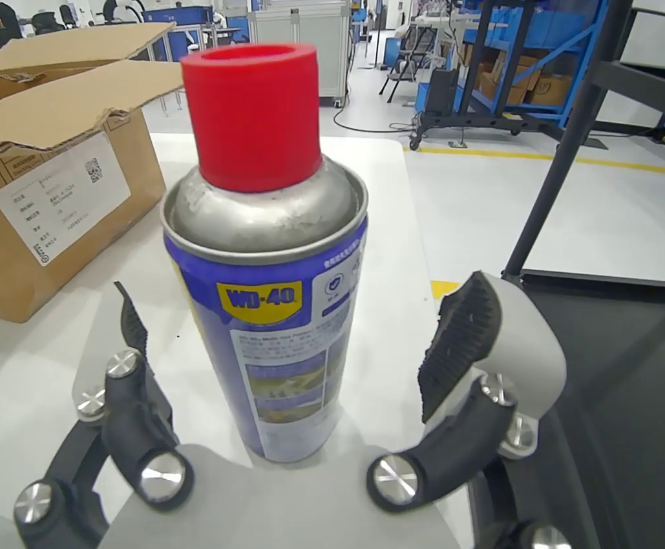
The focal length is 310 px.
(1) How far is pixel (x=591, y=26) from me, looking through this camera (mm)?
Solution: 2194 mm.
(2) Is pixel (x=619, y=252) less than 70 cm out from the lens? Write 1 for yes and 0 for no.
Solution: 0
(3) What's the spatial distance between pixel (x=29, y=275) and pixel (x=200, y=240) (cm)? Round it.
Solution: 27 cm.
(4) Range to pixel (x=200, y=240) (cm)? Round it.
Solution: 8 cm.
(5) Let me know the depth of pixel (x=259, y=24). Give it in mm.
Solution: 2593 mm.
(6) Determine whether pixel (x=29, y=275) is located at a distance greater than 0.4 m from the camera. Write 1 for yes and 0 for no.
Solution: 0
